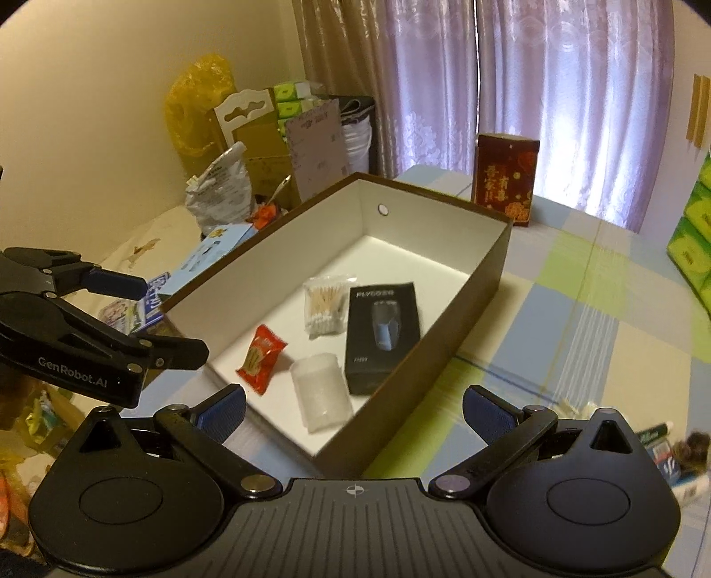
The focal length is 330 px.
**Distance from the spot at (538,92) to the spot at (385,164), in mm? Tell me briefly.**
A string stretched from the spot at (385,164) to the spot at (538,92) would measure 886 millimetres.

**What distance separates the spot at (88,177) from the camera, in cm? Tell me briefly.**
The z-distance from the camera to the spot at (88,177) is 104.4 centimetres.

